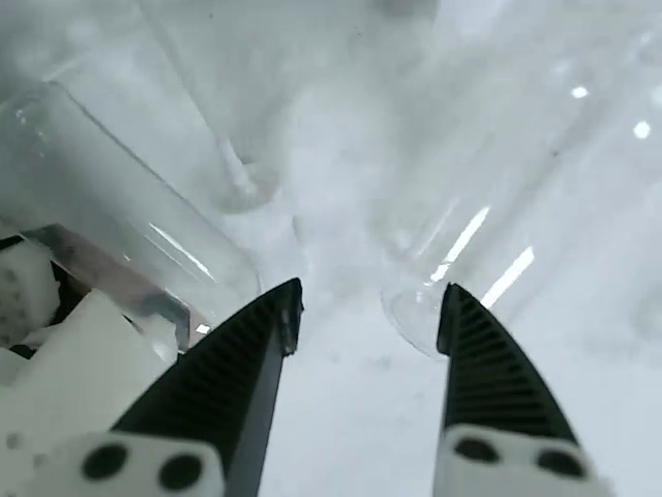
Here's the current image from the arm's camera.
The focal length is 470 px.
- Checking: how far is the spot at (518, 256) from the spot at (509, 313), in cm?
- 2.6 cm
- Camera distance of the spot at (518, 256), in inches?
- 6.7 in
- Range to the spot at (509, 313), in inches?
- 7.2 in
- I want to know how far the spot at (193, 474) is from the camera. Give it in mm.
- 71 mm
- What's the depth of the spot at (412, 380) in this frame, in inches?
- 8.0 in
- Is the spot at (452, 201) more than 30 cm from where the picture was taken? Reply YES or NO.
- NO
